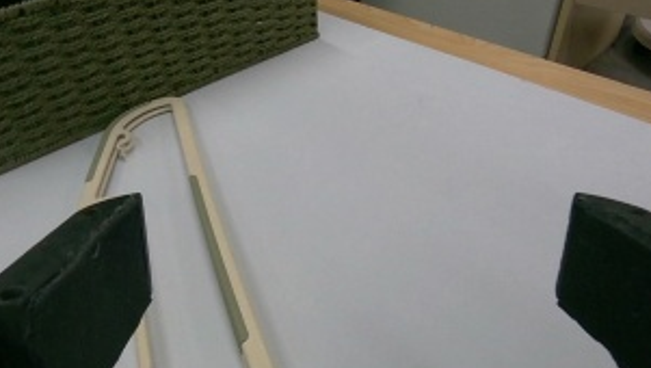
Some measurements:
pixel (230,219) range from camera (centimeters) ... 32.6
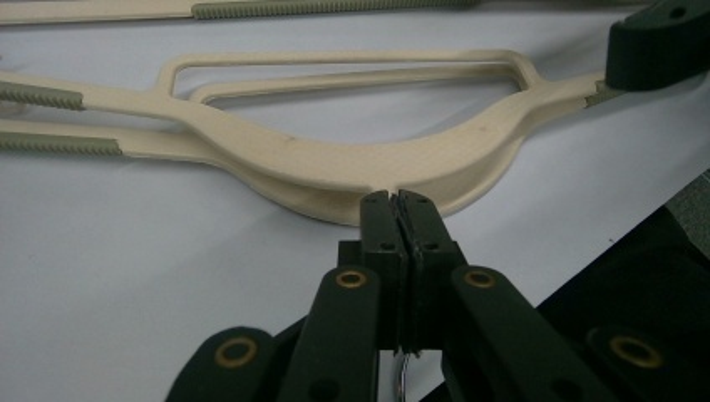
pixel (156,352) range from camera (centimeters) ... 11.6
